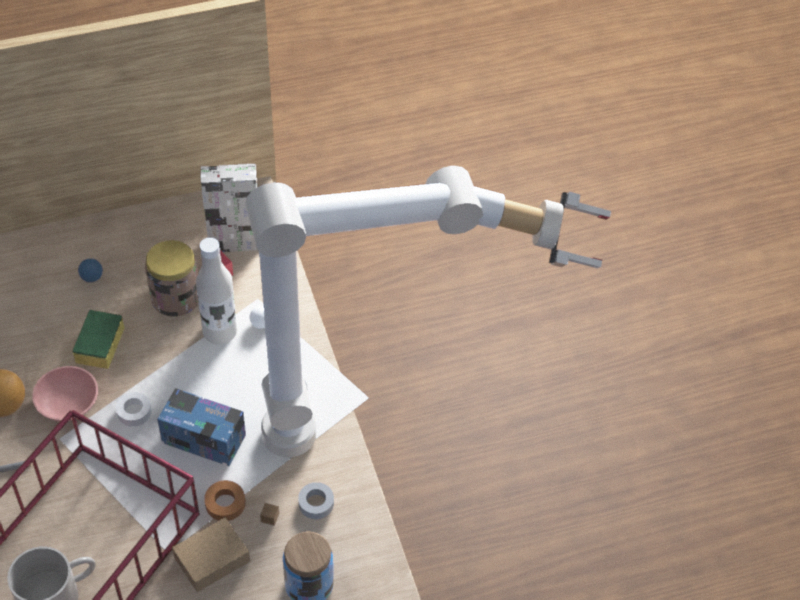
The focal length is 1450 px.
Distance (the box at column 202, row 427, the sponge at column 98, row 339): 0.9 ft
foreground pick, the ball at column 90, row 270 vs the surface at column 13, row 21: the ball at column 90, row 270
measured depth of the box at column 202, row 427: 7.6 ft
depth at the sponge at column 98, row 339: 8.0 ft
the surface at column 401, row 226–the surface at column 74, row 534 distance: 5.3 ft
